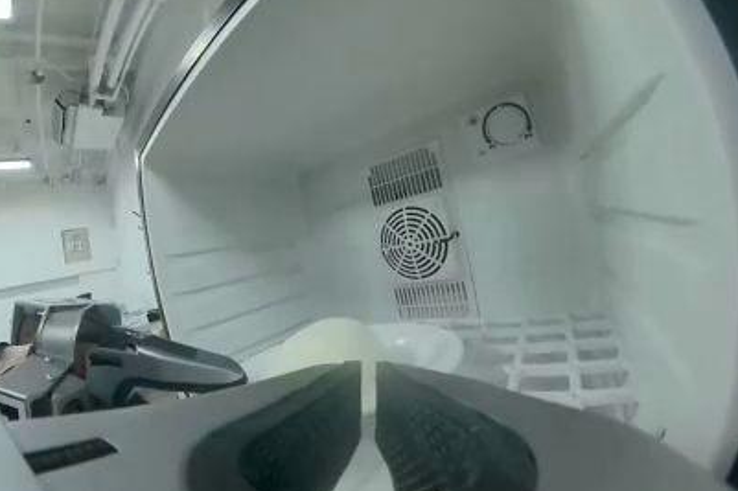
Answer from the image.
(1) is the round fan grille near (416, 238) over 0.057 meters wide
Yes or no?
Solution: yes
